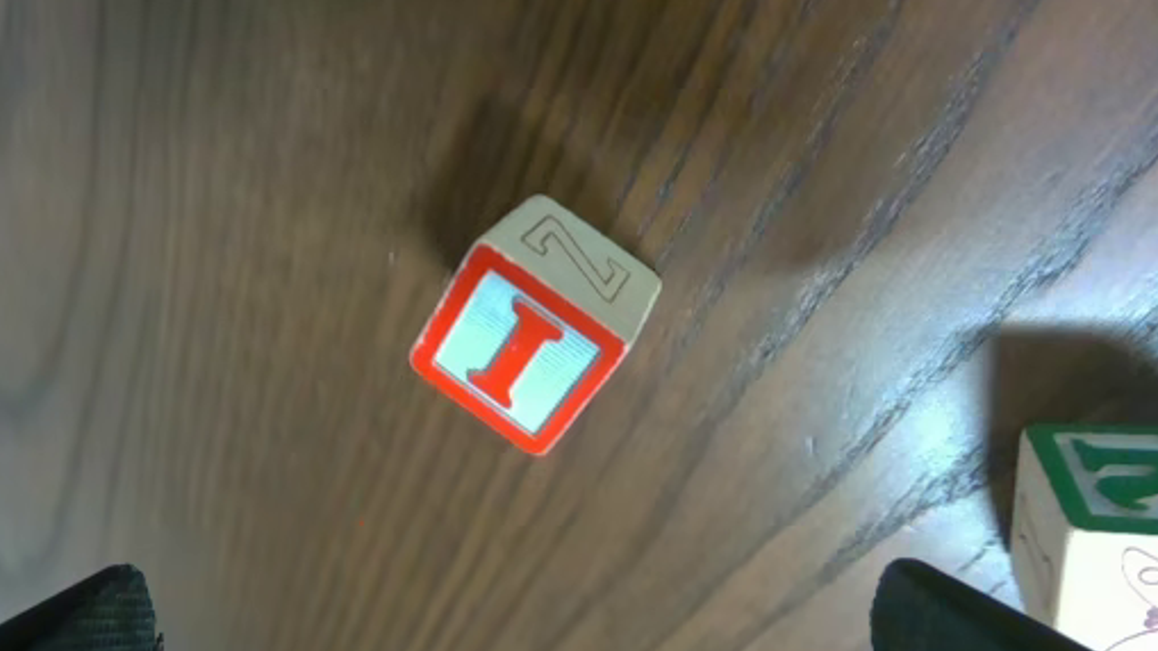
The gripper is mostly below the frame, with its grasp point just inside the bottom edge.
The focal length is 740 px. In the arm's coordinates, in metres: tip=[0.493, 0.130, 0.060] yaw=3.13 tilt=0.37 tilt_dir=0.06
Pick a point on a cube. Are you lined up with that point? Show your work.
Cube: pixel (1125, 526)
Going straight down, the gripper lands at: (625, 384)
Error right in the picture ≈ 0.076 m
Error up in the picture ≈ 0.007 m (measured in the arm's xy plane; from this camera angle, the point appears below the landing spot)
Picture right, in the arm's axes = (cos(yaw), sin(yaw)) = (cos(3.13), sin(3.13)) = (-1.000, 0.012)
Picture up, in the arm's axes = (-sin(yaw), cos(yaw)) = (-0.012, -1.000)
Move = error right × picture right + error up × picture up = 0.076 × (-1.000, 0.012) + 0.007 × (-0.012, -1.000) = (-0.076, -0.006) m
Goal = tip + move = (0.493, 0.130) + (-0.076, -0.006) = (0.417, 0.124) m
Length of the move = √((-0.076)² + (-0.006)²) = 0.076 m
Lined up (within 0.02 m)? 0.076 ≥ 0.02, so no
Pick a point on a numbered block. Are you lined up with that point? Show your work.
Numbered block: pixel (538, 319)
Going straight down, the gripper lands at: (625, 384)
Error right in the picture ≈ -0.009 m
Error up in the picture ≈ 0.026 m
Picture right, in the arm's axes = (cos(yaw), sin(yaw)) = (cos(3.13), sin(3.13)) = (-1.000, 0.012)
Picture up, in the arm's axes = (-sin(yaw), cos(yaw)) = (-0.012, -1.000)
Move = error right × picture right + error up × picture up = -0.009 × (-1.000, 0.012) + 0.026 × (-0.012, -1.000) = (0.009, -0.026) m
Goal = tip + move = (0.493, 0.130) + (0.009, -0.026) = (0.502, 0.104) m
Length of the move = √(0.009² + (-0.026)²) = 0.028 m
Lined up (within 0.02 m)? 0.028 ≥ 0.02, so no
